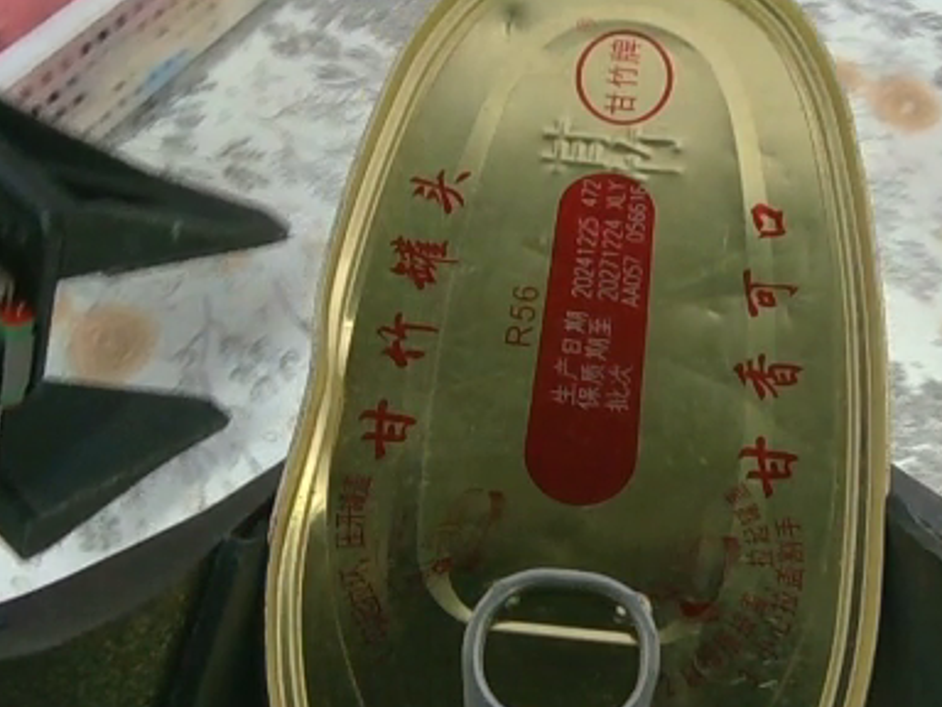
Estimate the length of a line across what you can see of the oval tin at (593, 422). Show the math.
Real span ≈ 6.8 cm
Edges: (304, 402), (886, 443)
Span in pixels = √((886 − 304)² + (443 − 402)²) = 583 px
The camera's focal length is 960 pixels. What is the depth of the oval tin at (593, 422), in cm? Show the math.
Depth = focal length × real span ÷ span in pixels = 960 × 6.8 ÷ 583 = 11.2 cm
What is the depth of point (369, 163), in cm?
12.9
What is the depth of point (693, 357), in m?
0.12
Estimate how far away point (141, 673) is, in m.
0.07
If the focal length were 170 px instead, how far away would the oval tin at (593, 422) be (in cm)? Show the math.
Depth = focal length × real span ÷ span in pixels = 170 × 6.8 ÷ 583 = 2.0 cm
